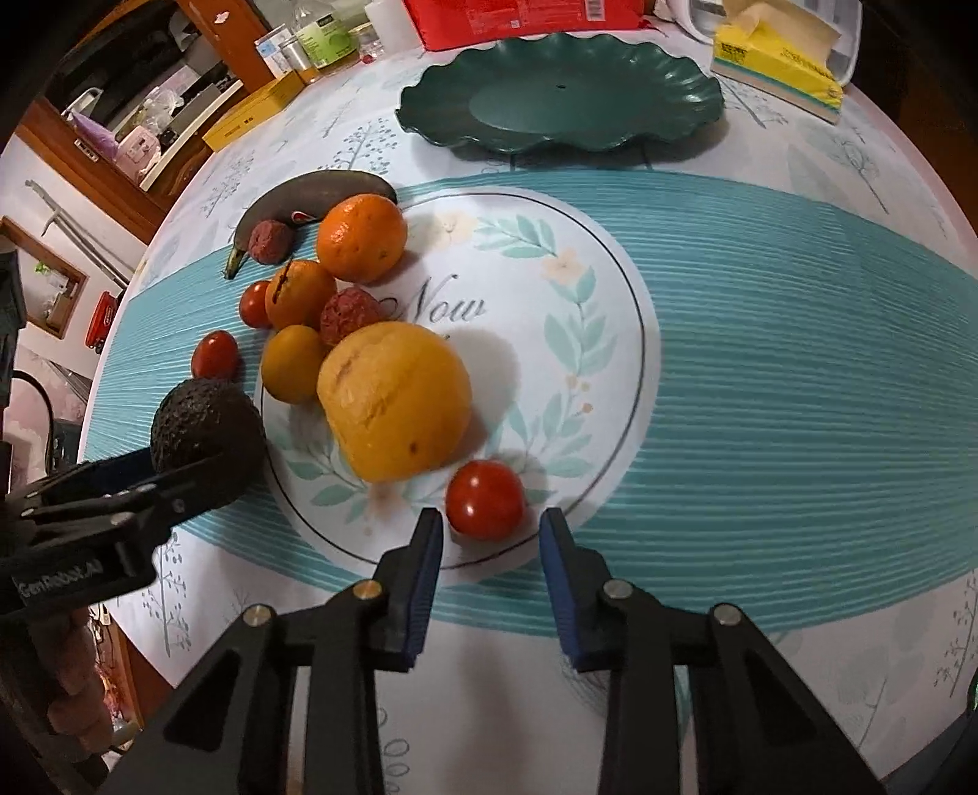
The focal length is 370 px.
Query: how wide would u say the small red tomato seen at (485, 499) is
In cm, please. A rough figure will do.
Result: 3 cm
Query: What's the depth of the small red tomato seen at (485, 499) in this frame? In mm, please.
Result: 113 mm
